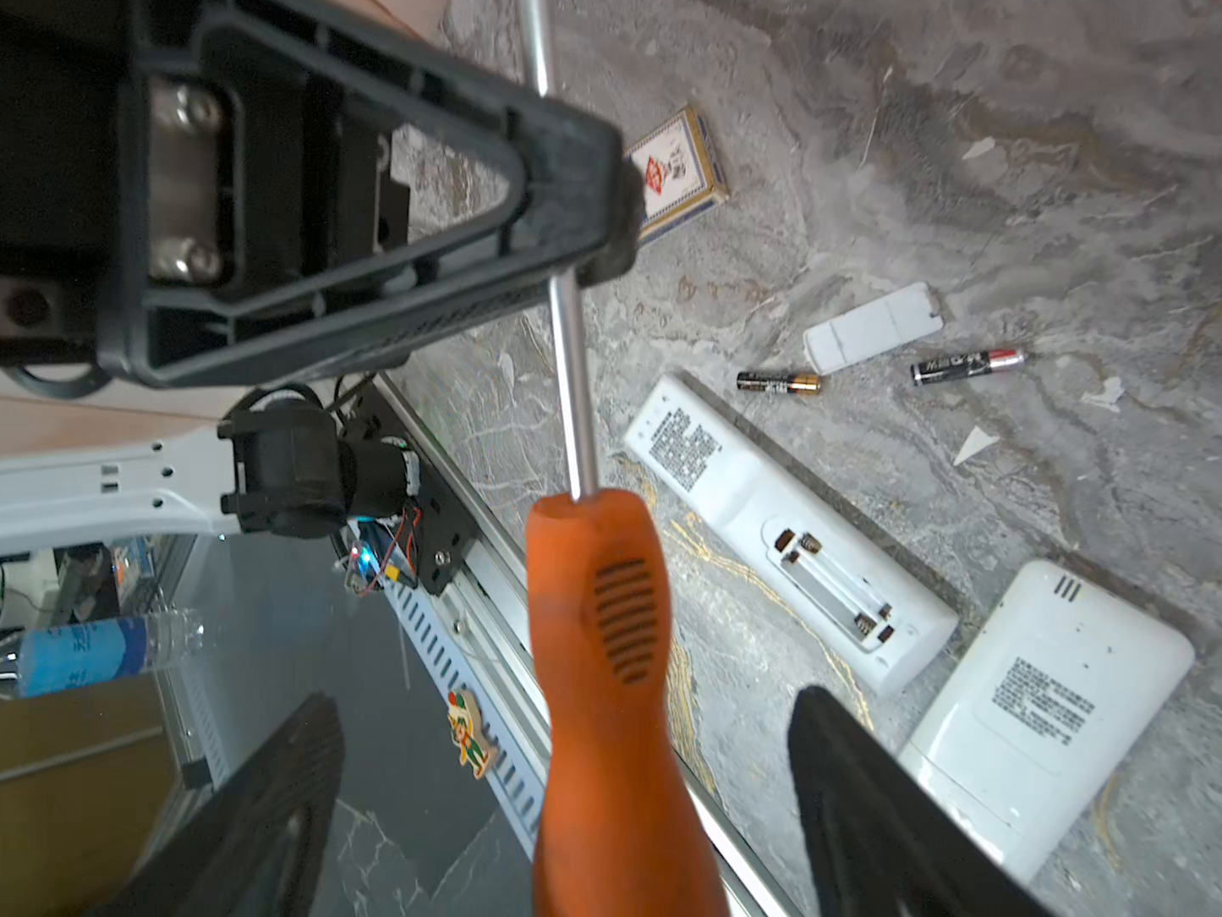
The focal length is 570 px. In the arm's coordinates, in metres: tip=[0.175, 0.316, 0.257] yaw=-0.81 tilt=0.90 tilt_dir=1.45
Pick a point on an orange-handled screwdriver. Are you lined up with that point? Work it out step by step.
Orange-handled screwdriver: at (601, 632)
Going straight down, the gripper lands at: (847, 584)
Error right in the image ≈ 0.019 m (as if seen from straight overhead; perspective puts the point's pixel left of the landing spot)
Error up in the image ≈ 0.018 m (as if seen from straight overhead; perspective puts the point's pixel below the landing spot)
Image right, in the arm's axes = (cos(yaw), sin(yaw)) = (cos(-0.81), sin(-0.81)) = (0.689, -0.724)
Image up, in the arm's axes = (-sin(yaw), cos(yaw)) = (0.724, 0.689)
Move = error right × image right + error up × image up = 0.019 × (0.689, -0.724) + 0.018 × (0.724, 0.689) = (0.026, -0.001) m
New position = tip + move = (0.175, 0.316) + (0.026, -0.001) = (0.201, 0.315) m
Distance to move = √(0.026² + (-0.001)²) = 0.026 m
Lined up (within 0.02 m)? 0.026 ≥ 0.02, so no
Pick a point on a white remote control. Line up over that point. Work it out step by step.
White remote control: at (776, 507)
Going straight down, the gripper lands at: (847, 584)
Error right in the image ≈ -0.030 m
Error up in the image ≈ 0.034 m
Image right, in the arm's axes = (cos(yaw), sin(yaw)) = (cos(-0.81), sin(-0.81)) = (0.689, -0.724)
Image up, in the arm's axes = (-sin(yaw), cos(yaw)) = (0.724, 0.689)
Move = error right × image right + error up × image up = -0.030 × (0.689, -0.724) + 0.034 × (0.724, 0.689) = (0.004, 0.045) m
New position = tip + move = (0.175, 0.316) + (0.004, 0.045) = (0.179, 0.361) m
Distance to move = √(0.004² + 0.045²) = 0.045 m
Lined up before the move (within 0.02 m)? 0.045 ≥ 0.02, so no
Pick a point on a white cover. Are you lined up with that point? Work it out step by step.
White cover: at (872, 326)
Going straight down, the gripper lands at: (847, 584)
Error right in the image ≈ 0.019 m
Error up in the image ≈ 0.119 m
Image right, in the arm's axes = (cos(yaw), sin(yaw)) = (cos(-0.81), sin(-0.81)) = (0.689, -0.724)
Image up, in the arm's axes = (-sin(yaw), cos(yaw)) = (0.724, 0.689)
Move = error right × image right + error up × image up = 0.019 × (0.689, -0.724) + 0.119 × (0.724, 0.689) = (0.099, 0.068) m
New position = tip + move = (0.175, 0.316) + (0.099, 0.068) = (0.274, 0.384) m
Distance to move = √(0.099² + 0.068²) = 0.120 m
Lined up (within 0.02 m)? 0.120 ≥ 0.02, so no
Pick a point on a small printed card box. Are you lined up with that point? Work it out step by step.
Small printed card box: at (677, 169)
Going straight down, the gripper lands at: (847, 584)
Error right in the image ≈ -0.075 m
Error up in the image ≈ 0.226 m
Image right, in the arm's axes = (cos(yaw), sin(yaw)) = (cos(-0.81), sin(-0.81)) = (0.689, -0.724)
Image up, in the arm's axes = (-sin(yaw), cos(yaw)) = (0.724, 0.689)
Move = error right × image right + error up × image up = -0.075 × (0.689, -0.724) + 0.226 × (0.724, 0.689) = (0.112, 0.210) m
New position = tip + move = (0.175, 0.316) + (0.112, 0.210) = (0.287, 0.526) m
Distance to move = √(0.112² + 0.210²) = 0.238 m
Lined up (within 0.02 m)? 0.238 ≥ 0.02, so no
